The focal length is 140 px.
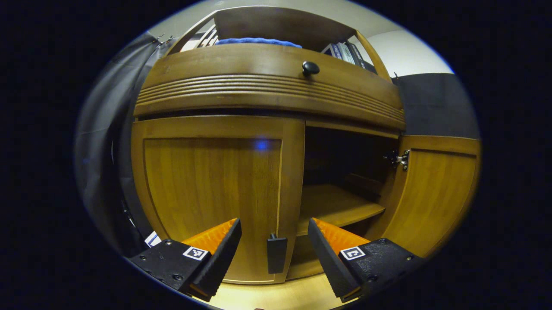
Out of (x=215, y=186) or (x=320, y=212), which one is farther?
(x=320, y=212)

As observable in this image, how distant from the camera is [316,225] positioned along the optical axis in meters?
0.13

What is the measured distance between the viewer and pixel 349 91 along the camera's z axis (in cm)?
17.9

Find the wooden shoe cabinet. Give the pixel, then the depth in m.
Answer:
(267, 92), 0.158 m

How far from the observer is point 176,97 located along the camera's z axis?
5.24 inches

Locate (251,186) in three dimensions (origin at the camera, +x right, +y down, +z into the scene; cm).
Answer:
(-3.3, 4.5, 18.0)

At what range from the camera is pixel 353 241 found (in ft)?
0.27

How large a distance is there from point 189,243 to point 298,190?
16.0 centimetres

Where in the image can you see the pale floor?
[276, 295]

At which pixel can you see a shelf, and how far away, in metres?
(337, 206), 0.317 metres

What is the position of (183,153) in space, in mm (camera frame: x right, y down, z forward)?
(-121, -6, 151)

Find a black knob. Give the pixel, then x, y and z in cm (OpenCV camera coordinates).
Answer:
(310, 68), at (4.9, -14.1, 15.0)

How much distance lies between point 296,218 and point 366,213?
7.86 inches

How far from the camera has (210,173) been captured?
0.17 m

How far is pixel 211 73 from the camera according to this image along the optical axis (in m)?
0.14

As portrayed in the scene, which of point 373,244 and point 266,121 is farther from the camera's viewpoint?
point 266,121

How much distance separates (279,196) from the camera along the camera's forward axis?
0.19 metres

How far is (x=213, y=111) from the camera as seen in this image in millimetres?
156

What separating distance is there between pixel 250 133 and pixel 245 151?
0.03m

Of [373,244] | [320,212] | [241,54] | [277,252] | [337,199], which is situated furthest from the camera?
[337,199]

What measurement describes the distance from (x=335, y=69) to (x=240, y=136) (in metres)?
0.20
